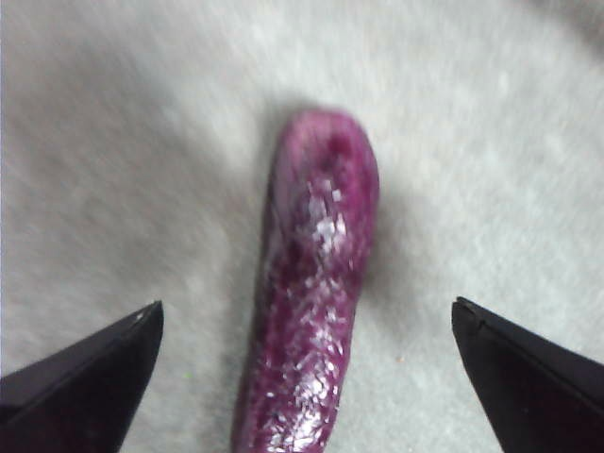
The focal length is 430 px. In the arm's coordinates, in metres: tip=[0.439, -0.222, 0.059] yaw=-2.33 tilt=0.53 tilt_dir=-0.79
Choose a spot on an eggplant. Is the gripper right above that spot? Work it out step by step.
Eggplant: pixel (316, 303)
Spot straight below the gripper: (308, 312)
Offset right in the picture ≈ 0.004 m
Offset up in the picture ≈ 0.003 m
Picture right, in the arm's axes = (cos(yaw), sin(yaw)) = (cos(-2.33), sin(-2.33)) = (-0.688, -0.725)
Picture up, in the arm's axes = (-sin(yaw), cos(yaw)) = (0.725, -0.688)
Move = offset right × picture right + offset up × picture up = 0.004 × (-0.688, -0.725) + 0.003 × (0.725, -0.688) = (-0.001, -0.005) m
Target = tip + move = (0.439, -0.222) + (-0.001, -0.005) = (0.438, -0.227) m
Distance to move = √((-0.001)² + (-0.005)²) = 0.005 m
Lined up (within 0.02 m)? 0.005 < 0.02, so yes
